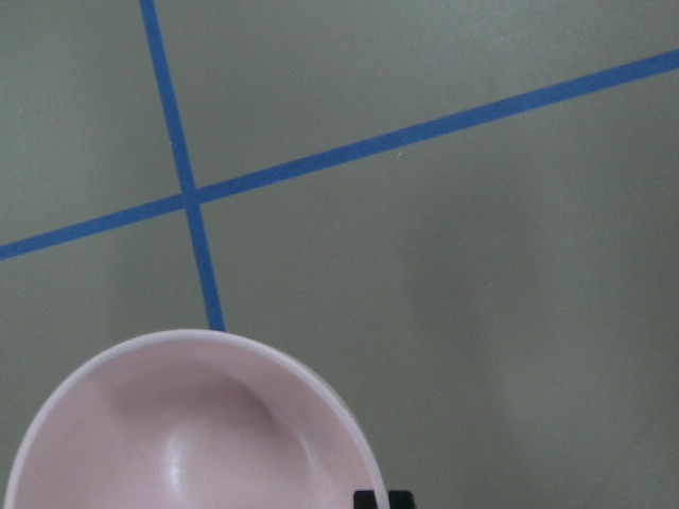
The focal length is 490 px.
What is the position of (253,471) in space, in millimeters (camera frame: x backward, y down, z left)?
(-204, 91, 36)

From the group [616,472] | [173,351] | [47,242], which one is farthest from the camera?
[47,242]

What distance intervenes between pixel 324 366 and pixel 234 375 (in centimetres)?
9.2

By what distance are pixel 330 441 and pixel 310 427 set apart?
11 mm

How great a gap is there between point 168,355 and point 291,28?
0.209m

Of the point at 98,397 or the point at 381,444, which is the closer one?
the point at 98,397

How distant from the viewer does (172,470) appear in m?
0.201

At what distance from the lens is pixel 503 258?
0.261 meters

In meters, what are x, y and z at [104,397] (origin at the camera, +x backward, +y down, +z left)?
(-0.182, 0.054, 0.087)

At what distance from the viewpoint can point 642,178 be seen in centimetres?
24.9

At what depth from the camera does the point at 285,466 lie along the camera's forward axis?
0.204 meters

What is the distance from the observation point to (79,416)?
0.179 metres

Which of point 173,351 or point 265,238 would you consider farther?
point 265,238

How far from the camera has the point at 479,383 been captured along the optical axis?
0.259 m

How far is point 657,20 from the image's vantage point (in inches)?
9.93

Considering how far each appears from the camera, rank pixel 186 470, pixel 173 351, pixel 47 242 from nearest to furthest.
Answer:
pixel 173 351
pixel 186 470
pixel 47 242

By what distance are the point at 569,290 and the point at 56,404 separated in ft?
0.773

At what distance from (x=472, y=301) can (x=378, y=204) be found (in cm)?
7.4

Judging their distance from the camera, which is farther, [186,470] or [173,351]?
[186,470]

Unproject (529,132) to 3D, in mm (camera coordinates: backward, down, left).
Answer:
(-262, -65, -102)

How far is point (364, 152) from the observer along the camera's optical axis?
27.9cm

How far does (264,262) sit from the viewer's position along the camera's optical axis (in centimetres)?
28.8

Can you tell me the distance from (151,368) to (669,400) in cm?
24.3
